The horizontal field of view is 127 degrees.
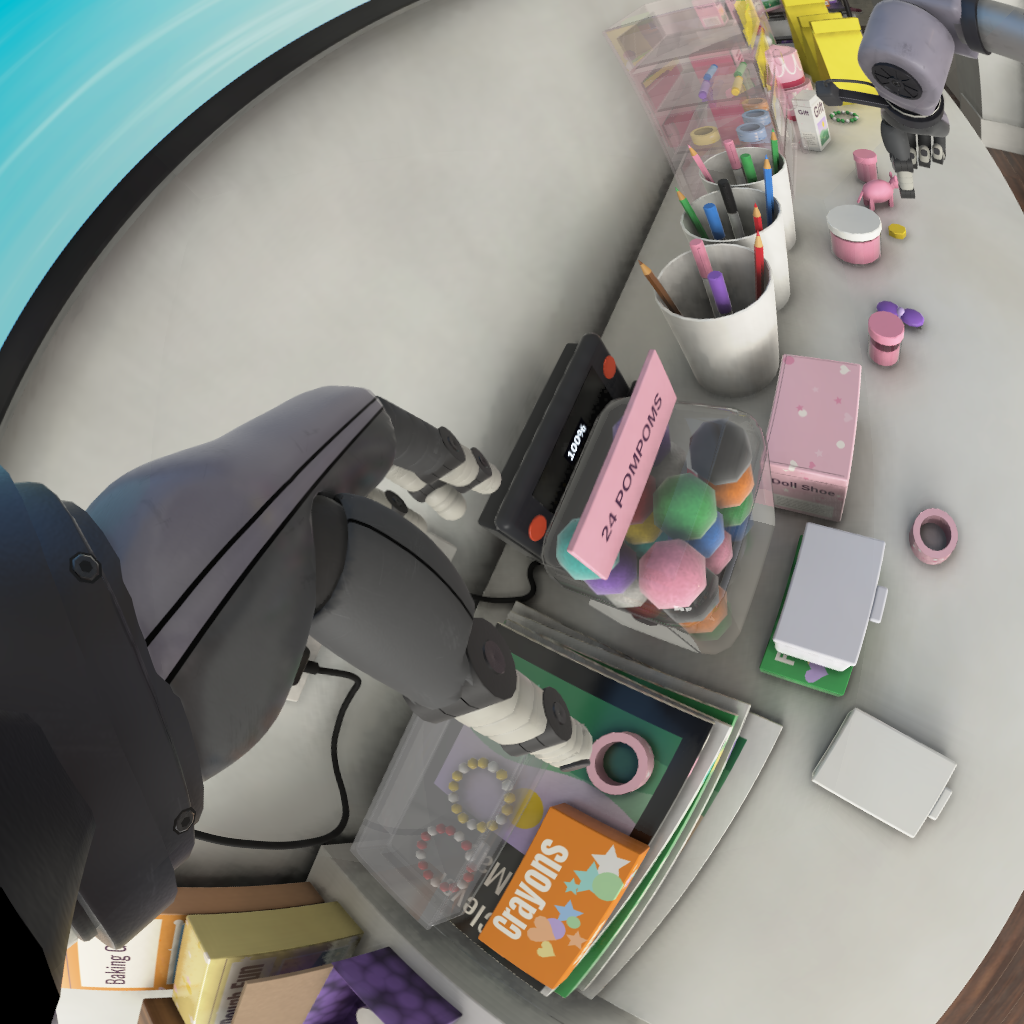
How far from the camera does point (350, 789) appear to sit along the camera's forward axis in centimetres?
41.6

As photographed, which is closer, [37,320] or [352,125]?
[37,320]

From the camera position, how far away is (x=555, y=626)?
41.0 centimetres

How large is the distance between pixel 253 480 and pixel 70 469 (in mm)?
271

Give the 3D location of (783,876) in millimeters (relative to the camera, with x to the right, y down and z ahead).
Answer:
(201, 270, 223)

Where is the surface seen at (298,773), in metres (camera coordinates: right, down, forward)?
(-0.207, 0.253, 0.364)

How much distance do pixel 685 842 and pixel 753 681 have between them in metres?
0.14

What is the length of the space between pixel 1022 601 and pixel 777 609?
0.23m

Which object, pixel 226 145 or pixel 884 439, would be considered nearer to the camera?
pixel 226 145

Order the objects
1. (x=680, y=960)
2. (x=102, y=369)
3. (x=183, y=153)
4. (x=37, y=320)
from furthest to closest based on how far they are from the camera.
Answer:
(x=680, y=960) → (x=102, y=369) → (x=183, y=153) → (x=37, y=320)

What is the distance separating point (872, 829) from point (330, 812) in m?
0.51

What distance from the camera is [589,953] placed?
227 millimetres

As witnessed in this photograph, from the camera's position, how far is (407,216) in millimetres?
332

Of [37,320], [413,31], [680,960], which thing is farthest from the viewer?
[413,31]

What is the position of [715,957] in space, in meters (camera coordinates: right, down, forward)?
(0.158, 0.346, 0.212)

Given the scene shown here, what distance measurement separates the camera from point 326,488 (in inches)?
3.13

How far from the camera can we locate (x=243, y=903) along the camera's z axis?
0.27m

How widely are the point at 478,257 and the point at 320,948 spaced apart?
677mm

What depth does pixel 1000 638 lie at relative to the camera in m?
0.20

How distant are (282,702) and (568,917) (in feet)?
0.95

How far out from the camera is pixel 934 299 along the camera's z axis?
31.3 centimetres

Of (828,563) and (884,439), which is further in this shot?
(884,439)

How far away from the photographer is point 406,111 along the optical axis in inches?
11.55
